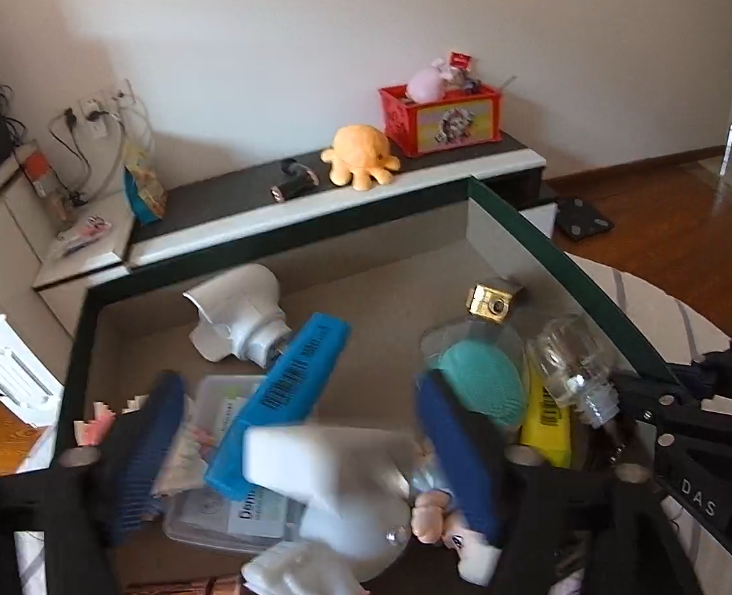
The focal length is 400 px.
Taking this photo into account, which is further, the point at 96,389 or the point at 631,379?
the point at 96,389

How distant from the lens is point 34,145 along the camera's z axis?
83.8 cm

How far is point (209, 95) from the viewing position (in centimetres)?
98.2

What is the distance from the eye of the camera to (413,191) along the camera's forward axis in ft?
0.863

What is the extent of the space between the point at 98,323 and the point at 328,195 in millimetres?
809

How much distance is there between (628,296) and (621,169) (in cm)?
195.7

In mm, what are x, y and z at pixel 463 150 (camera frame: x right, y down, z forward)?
(298, -422, 1107)

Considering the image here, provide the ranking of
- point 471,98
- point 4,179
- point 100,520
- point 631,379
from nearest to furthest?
1. point 100,520
2. point 631,379
3. point 4,179
4. point 471,98

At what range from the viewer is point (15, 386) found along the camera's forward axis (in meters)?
0.790

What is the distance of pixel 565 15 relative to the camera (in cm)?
111.5

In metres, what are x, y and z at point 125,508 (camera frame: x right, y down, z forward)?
(-0.046, 0.044, 0.062)

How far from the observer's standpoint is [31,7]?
59.1 centimetres

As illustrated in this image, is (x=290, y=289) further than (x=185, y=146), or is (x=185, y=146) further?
(x=185, y=146)

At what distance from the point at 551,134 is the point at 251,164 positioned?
1.197 meters

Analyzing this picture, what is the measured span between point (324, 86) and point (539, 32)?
848 mm

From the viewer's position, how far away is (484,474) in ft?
0.249

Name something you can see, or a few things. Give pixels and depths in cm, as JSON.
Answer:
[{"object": "blue case", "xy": [288, 396], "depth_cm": 16.4}, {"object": "white block", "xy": [302, 458], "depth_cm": 12.1}, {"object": "doll", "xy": [445, 526], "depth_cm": 12.9}]

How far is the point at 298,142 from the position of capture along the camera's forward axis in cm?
116.9
